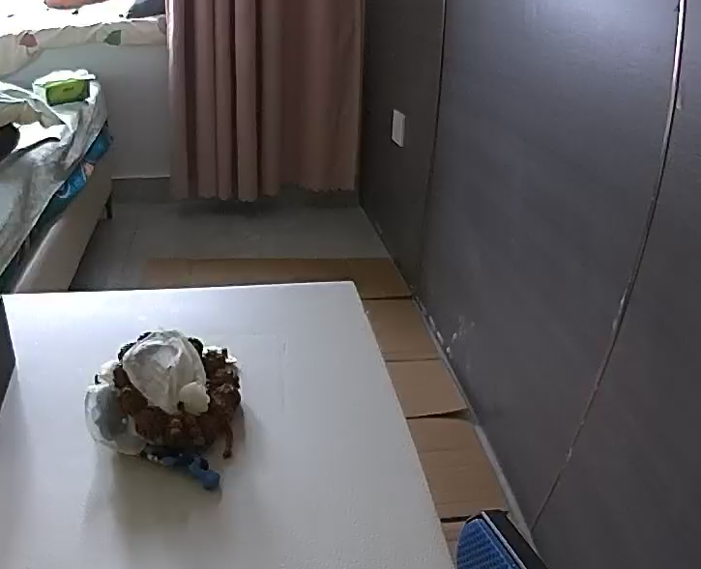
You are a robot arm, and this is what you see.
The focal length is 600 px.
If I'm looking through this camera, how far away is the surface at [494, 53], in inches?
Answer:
About 39.1 in
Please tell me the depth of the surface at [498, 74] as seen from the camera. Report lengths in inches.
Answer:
About 39.0 in
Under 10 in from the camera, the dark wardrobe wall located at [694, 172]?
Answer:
No
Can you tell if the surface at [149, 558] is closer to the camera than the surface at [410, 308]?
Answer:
Yes
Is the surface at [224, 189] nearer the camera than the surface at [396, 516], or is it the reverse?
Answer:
The surface at [396, 516]
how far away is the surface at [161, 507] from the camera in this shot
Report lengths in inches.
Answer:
About 11.8 in
